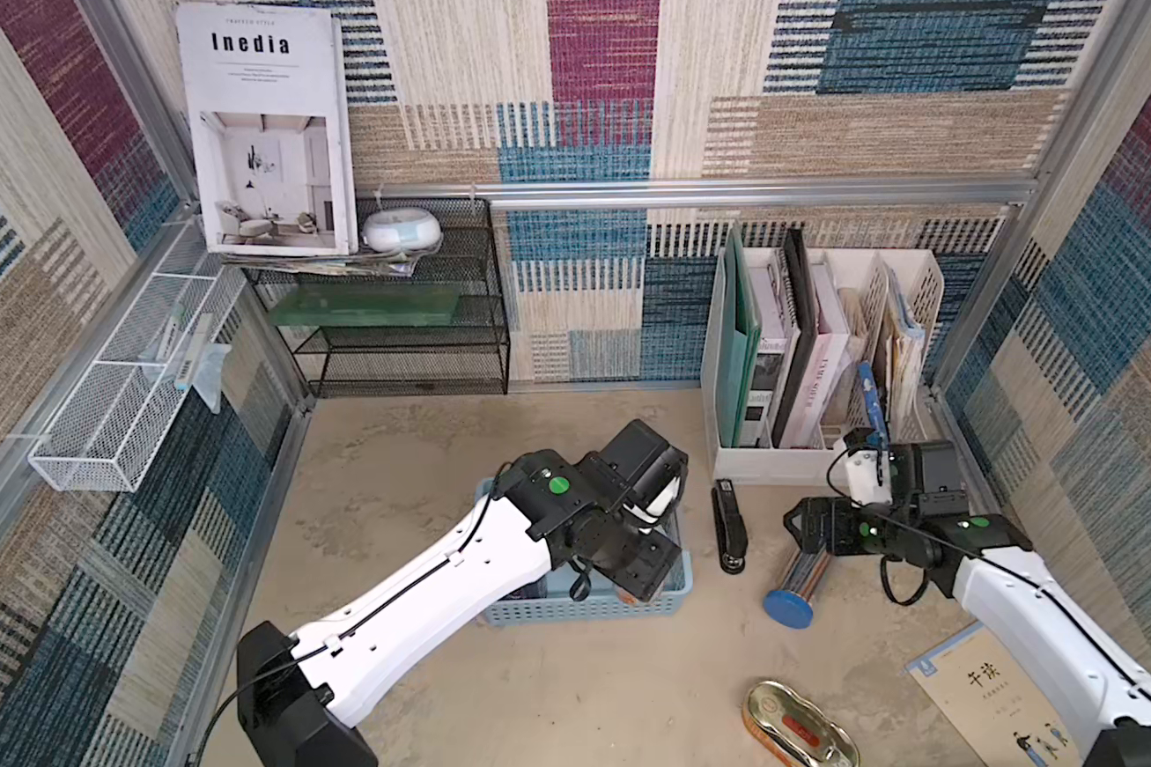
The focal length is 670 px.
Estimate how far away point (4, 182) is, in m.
0.648
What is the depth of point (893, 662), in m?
0.905
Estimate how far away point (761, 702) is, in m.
0.833
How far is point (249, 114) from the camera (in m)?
0.781
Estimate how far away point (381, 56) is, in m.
0.822
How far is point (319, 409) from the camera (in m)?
1.206
